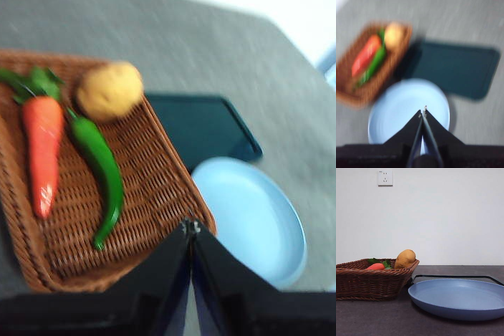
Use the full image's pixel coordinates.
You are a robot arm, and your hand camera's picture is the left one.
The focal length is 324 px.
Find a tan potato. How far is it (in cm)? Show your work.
Position in the image: (108, 90)
Edges: (78, 104), (142, 80)
Apparent size = sqrt((142 - 78)^2 + (104 - 80)^2) = 68 px
Physical size ≈ 8.5 cm
Depth = focal length * physical size / apparent size = 324 * 8.5 / 68 = 40.5 cm
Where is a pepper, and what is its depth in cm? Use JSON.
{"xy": [102, 175], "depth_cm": 36.6}
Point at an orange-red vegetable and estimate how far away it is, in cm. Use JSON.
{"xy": [43, 150], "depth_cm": 34.2}
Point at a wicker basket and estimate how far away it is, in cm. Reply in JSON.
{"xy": [153, 168], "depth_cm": 40.4}
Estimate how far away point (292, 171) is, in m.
0.623
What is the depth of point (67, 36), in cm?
53.2
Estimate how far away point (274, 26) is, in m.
1.092
